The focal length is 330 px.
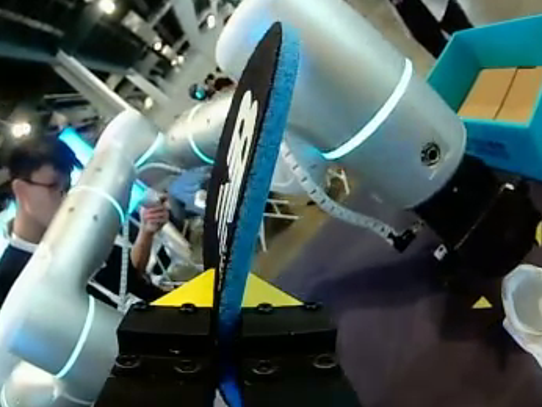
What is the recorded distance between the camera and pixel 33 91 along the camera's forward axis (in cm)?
514.3

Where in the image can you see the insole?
(246, 158)

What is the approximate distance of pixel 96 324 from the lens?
0.33 meters

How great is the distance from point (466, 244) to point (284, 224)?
2.87 metres

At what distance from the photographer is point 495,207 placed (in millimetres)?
217

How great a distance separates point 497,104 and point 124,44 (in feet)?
24.83

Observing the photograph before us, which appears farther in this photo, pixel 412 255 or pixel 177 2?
pixel 177 2

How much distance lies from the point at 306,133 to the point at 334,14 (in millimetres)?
79

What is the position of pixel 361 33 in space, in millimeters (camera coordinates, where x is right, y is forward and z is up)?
(59, 181, 103)

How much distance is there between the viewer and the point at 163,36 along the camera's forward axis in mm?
6565

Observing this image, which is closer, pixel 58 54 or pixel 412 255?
pixel 412 255

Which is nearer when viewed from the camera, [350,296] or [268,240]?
[350,296]

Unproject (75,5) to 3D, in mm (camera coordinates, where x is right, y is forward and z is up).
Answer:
(-3452, 4347, 3467)

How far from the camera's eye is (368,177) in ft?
0.73

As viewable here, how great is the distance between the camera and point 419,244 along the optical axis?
0.65m

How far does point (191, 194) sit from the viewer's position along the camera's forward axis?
123.09 inches

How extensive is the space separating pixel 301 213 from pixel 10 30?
5149 mm

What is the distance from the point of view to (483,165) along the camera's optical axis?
0.754ft
